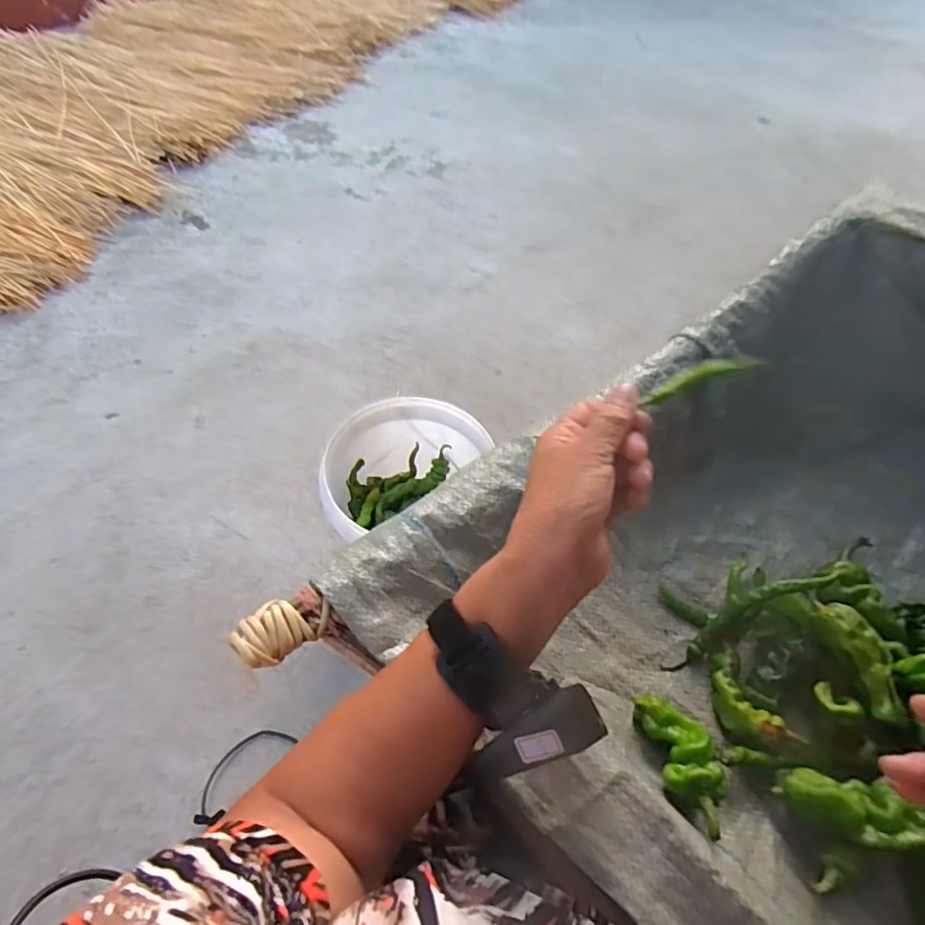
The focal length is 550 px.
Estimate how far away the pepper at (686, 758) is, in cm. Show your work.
Endpoints: (645, 694), (718, 840)
True span ≈ 10.9 cm
Span in pixels = √((718 − 645)² + (840 − 694)²) = 163 px
Depth = focal length × true span ÷ span in pixels = 550 × 10.9 ÷ 163 = 36.8 cm
